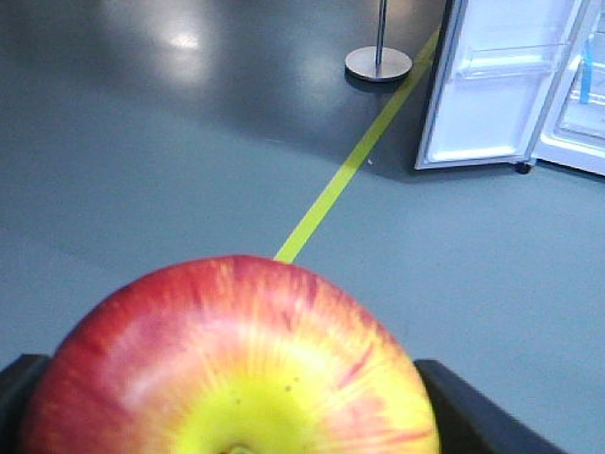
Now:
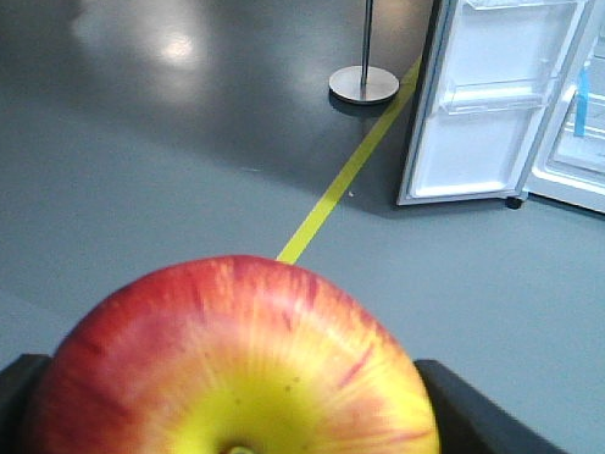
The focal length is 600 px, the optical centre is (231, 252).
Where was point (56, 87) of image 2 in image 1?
[82, 67]
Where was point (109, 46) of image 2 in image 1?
[130, 30]
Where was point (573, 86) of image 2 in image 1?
[579, 55]
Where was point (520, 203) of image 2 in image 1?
[529, 168]
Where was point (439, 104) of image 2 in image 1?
[457, 70]
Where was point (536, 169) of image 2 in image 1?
[544, 135]
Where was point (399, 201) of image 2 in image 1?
[417, 166]
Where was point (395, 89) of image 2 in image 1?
[409, 67]
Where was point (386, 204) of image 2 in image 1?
[403, 170]
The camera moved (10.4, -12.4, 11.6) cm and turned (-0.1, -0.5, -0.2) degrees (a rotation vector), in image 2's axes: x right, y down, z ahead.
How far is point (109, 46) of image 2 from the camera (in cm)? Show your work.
In image 1: (130, 30)
Lens distortion: small
Corrected for the turn = (130, 30) rotated by (0.1, 0.5, 0.2) degrees = (136, 29)
Parallax in x = 136 - 109 = 27 px
Pixels from centre = 136 - 231 = -95 px
Depth = (focal length * move right - pixels from centre * move ahead) / parallax = (600 * 10.4 - (-95) * 11.6) / 27 = (6240 - (-1102)) / 27 = 7342 / 27 = 271.9 cm
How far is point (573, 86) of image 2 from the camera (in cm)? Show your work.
In image 1: (579, 55)
Lens distortion: small
Corrected for the turn = (579, 55) rotated by (0.1, 0.5, 0.2) degrees = (587, 54)
Parallax in y = 54 - 86 = -32 px
Pixels from centre = 54 - 252 = -198 px
Depth = (focal length * move down - pixels from centre * move ahead) / parallax = (600 * (-12.4) - (-198) * 11.6) / (-32) = (-7440 - (-2296.8)) / (-32) = -5143.2 / (-32) = 160.7 cm
